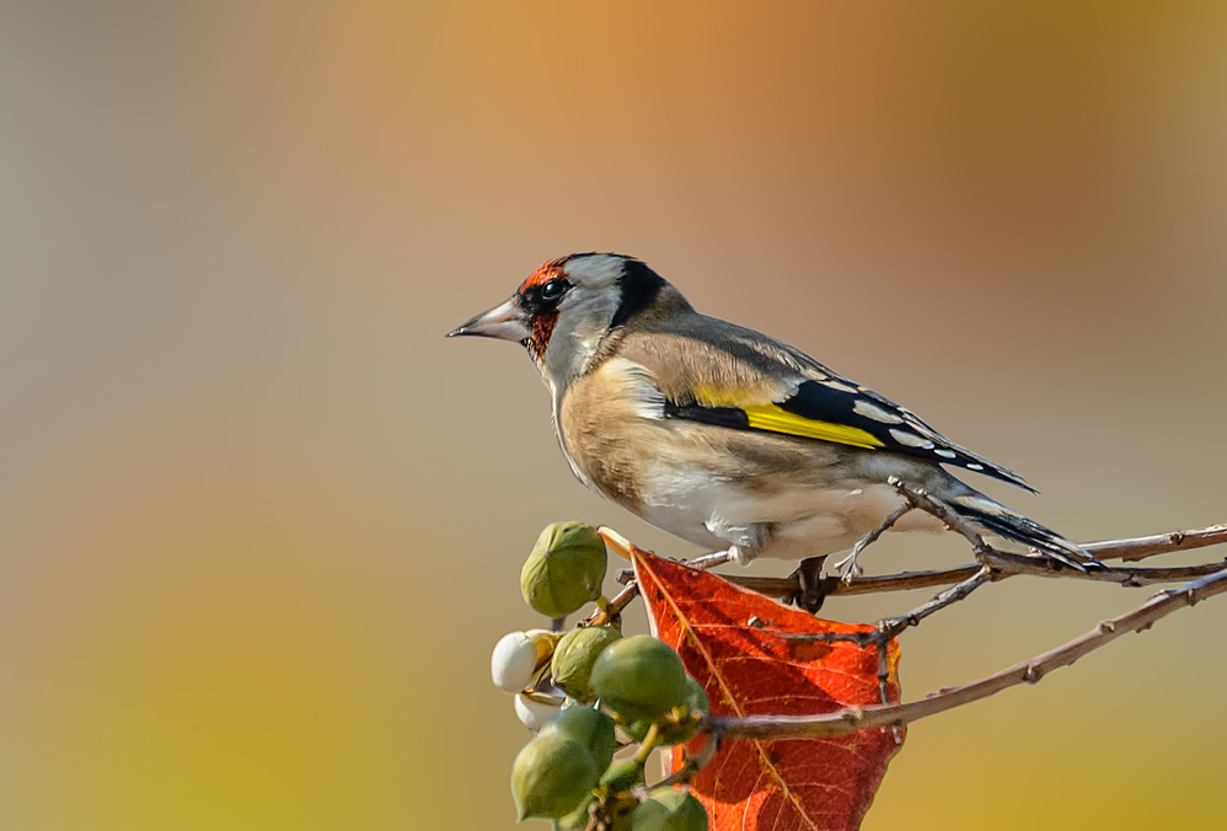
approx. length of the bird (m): 0.120
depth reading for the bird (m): 0.294
